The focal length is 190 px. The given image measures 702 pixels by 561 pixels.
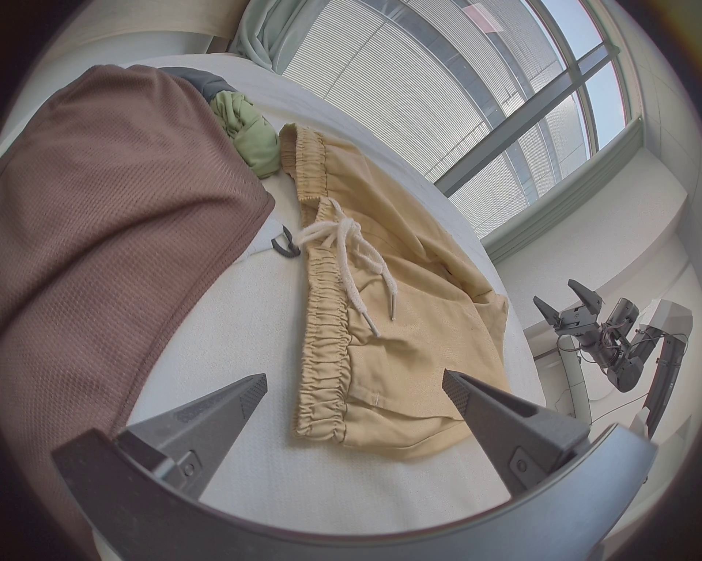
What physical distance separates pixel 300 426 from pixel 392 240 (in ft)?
0.638

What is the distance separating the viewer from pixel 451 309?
248mm

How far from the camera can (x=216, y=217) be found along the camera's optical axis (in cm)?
9.3

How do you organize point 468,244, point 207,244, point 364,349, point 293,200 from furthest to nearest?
point 468,244 > point 293,200 > point 364,349 > point 207,244

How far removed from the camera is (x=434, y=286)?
9.48 inches

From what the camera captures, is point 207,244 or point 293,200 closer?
point 207,244

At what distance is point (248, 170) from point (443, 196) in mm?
1253

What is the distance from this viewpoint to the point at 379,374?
0.393 ft

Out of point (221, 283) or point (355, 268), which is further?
point (355, 268)

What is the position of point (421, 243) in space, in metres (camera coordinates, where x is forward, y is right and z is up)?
(0.233, 0.093, 0.047)

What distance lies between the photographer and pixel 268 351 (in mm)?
101

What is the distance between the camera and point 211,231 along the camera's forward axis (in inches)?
3.56

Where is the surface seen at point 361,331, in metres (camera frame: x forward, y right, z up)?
(0.129, 0.008, -0.036)

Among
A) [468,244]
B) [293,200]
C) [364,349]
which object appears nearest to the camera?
[364,349]

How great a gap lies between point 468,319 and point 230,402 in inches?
11.51

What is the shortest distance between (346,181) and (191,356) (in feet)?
0.608

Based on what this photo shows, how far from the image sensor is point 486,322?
0.281 metres

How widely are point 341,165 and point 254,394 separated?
0.193 meters

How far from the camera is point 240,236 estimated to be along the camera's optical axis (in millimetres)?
109

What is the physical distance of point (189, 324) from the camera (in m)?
0.081

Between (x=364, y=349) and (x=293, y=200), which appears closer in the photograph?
(x=364, y=349)

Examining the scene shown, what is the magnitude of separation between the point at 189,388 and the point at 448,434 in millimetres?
194

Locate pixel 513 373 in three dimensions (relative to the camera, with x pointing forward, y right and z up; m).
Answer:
(0.358, 0.425, -0.241)
